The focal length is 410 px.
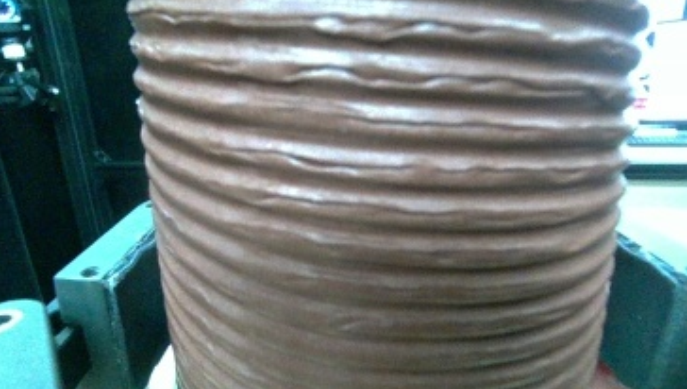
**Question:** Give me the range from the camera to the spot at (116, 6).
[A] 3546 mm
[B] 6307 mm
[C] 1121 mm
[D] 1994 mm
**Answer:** C

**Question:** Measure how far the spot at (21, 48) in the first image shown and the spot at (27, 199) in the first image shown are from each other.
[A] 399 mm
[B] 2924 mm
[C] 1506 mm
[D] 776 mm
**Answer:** A

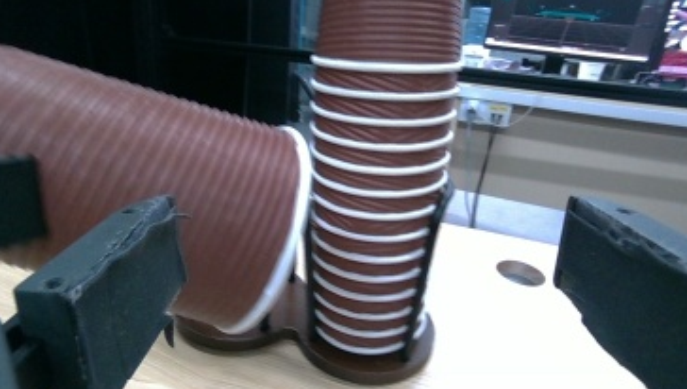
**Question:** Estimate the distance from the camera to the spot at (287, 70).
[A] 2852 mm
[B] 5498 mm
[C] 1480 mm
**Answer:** C

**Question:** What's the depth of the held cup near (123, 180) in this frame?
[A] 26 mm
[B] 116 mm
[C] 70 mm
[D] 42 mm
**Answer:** B

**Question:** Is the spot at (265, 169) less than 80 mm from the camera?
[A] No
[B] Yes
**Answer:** A

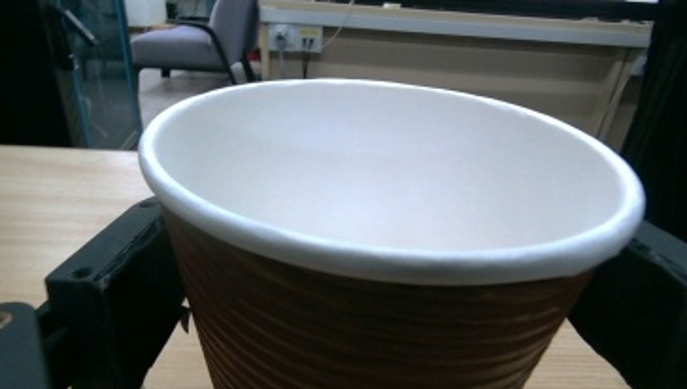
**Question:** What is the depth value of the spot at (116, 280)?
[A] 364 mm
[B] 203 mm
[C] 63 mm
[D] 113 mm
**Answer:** C

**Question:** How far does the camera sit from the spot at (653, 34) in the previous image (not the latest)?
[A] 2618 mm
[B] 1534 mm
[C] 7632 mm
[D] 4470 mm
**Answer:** B

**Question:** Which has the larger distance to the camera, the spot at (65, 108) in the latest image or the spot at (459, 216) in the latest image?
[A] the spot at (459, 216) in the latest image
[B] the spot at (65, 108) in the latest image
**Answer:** B

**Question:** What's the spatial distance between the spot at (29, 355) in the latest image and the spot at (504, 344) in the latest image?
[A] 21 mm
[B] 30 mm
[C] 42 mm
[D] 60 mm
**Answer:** D

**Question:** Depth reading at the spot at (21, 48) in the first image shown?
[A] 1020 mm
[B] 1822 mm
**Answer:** A

